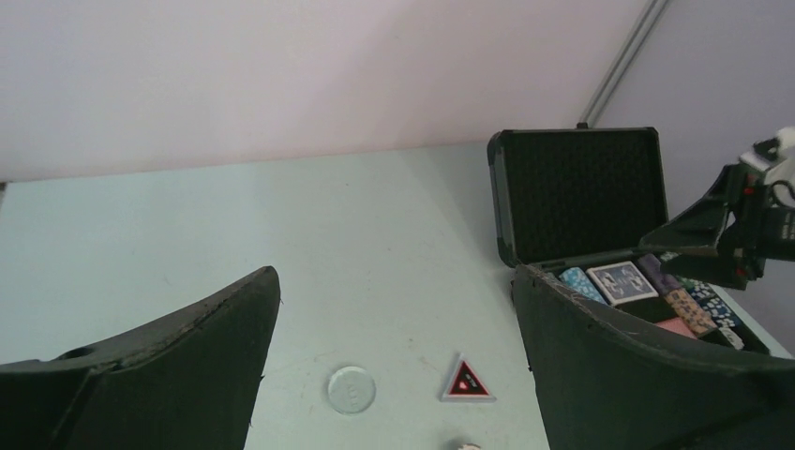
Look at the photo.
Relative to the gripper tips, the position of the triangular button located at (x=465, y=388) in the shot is lower.
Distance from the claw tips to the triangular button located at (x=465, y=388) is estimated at 41.4 cm.
